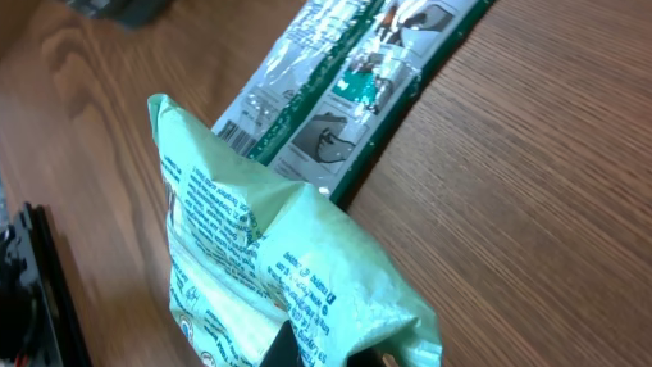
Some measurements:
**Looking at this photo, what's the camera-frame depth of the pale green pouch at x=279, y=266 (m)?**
0.089 meters

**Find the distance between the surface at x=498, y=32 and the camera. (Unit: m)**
0.264 meters

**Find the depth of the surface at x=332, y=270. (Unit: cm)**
8.3 centimeters

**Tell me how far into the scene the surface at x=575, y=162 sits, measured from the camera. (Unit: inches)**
8.6 inches

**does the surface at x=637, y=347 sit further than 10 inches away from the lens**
no

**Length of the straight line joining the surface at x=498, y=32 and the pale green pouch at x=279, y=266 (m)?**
0.241 meters

